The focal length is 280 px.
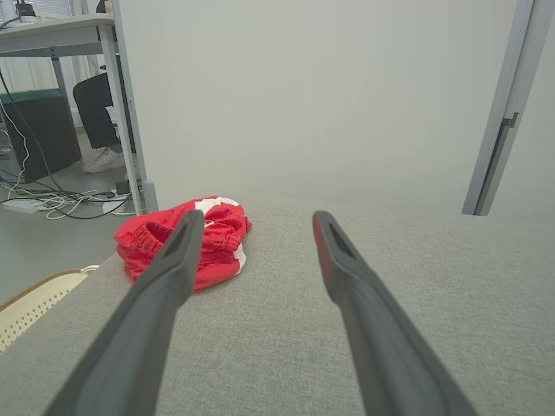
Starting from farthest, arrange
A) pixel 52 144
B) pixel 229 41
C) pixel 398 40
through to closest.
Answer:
pixel 52 144 > pixel 229 41 > pixel 398 40

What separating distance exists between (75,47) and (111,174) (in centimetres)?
78.9

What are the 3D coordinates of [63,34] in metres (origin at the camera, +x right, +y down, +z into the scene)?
(-0.817, -0.666, 0.996)

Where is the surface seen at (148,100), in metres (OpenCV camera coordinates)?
(-0.408, -0.341, 0.862)

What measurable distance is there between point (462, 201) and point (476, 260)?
0.481 meters

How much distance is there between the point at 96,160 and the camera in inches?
72.41

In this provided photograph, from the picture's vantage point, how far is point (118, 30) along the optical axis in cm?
78.7

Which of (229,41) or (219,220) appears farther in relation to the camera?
(229,41)

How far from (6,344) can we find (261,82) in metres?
0.867

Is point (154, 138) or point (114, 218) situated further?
point (114, 218)

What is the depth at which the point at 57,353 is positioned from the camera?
0.803 ft

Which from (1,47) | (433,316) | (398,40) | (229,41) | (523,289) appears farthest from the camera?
(1,47)

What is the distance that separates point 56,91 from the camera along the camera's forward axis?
1719mm

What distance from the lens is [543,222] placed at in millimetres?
724

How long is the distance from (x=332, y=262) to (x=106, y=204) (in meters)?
1.591

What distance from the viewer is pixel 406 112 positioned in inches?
27.45

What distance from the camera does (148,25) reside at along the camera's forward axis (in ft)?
2.501

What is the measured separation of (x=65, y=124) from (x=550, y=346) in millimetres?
2363

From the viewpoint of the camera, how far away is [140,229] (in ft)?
0.943

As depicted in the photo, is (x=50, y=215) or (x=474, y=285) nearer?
(x=474, y=285)

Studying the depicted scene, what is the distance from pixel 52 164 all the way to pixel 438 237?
217.5cm

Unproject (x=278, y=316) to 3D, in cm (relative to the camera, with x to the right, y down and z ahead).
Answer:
(0.1, 10.4, 27.5)

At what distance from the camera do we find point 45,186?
158.7 centimetres
